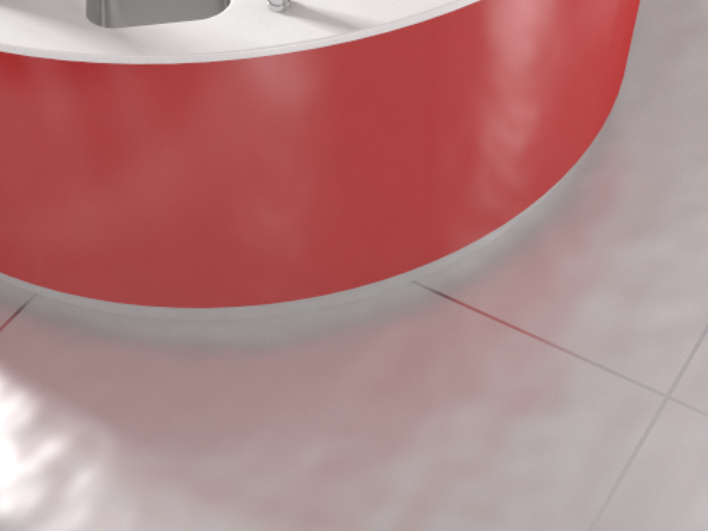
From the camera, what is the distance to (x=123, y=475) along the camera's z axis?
2.83 meters

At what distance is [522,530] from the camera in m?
2.75

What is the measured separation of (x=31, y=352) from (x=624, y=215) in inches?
63.0

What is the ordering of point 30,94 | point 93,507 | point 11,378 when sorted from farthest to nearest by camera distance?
point 11,378 > point 93,507 > point 30,94

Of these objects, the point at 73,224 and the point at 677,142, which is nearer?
the point at 73,224

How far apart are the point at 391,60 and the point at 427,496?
0.97 m

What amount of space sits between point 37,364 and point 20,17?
0.92 metres

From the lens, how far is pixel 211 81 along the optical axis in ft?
8.26

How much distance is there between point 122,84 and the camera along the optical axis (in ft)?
8.26

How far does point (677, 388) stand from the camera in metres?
3.01

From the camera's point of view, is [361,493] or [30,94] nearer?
[30,94]

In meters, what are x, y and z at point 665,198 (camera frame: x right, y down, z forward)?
(0.83, -0.18, 3.43)

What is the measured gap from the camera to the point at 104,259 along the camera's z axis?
9.64ft

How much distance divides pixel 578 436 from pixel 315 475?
0.62 m

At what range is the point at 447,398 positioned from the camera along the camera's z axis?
299 cm

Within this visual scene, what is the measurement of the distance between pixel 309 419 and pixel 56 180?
32.1 inches

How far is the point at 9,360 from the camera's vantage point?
10.0 ft

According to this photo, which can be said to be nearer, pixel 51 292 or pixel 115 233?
pixel 115 233

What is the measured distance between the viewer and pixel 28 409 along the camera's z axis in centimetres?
295

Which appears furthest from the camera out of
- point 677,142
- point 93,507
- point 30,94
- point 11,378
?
point 677,142

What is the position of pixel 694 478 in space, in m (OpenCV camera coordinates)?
(0.76, 0.48, 2.85)

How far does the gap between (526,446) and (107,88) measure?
1.25 m

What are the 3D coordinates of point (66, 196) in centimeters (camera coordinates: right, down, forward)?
(-66, -16, 280)
